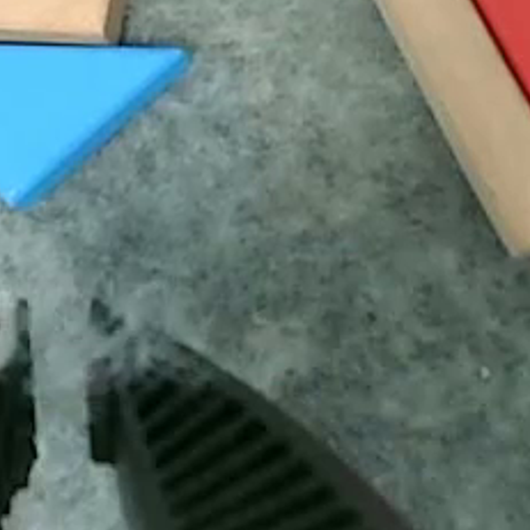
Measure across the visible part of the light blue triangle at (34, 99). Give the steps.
True size ≈ 2.5 cm
Endpoints: (33, 203), (36, 42)
Apparent size = √((36 - 33)² + (203 - 42)²) = 161 px
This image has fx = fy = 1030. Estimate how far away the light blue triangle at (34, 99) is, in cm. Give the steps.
Depth = focal length × true size / apparent size = 1030 × 2.5 / 161 = 16.0 cm
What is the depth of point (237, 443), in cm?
10.5
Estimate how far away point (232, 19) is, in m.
0.161
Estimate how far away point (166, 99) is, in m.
0.161
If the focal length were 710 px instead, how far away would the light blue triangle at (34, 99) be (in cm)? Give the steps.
Depth = focal length × true size / apparent size = 710 × 2.5 / 161 = 11.0 cm
